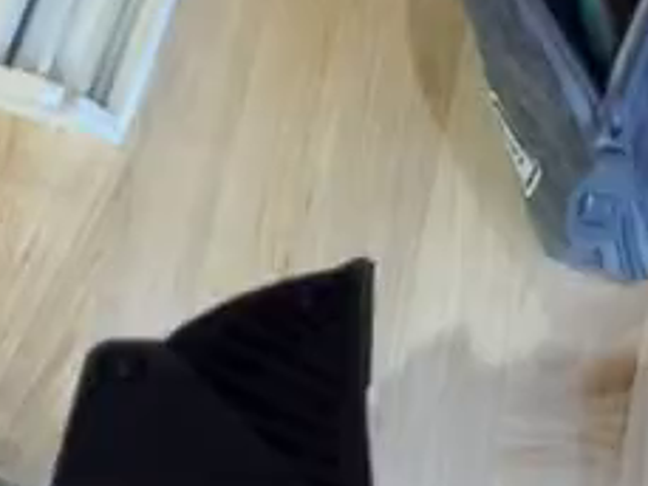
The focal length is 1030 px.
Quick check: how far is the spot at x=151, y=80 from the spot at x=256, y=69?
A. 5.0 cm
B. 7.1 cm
A
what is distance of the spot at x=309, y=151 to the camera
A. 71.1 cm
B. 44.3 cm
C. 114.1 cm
B
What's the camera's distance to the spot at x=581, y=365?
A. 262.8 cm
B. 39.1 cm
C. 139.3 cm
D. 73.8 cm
B
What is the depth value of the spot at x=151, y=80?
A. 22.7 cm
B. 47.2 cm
B
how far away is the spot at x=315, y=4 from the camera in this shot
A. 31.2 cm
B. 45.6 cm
B
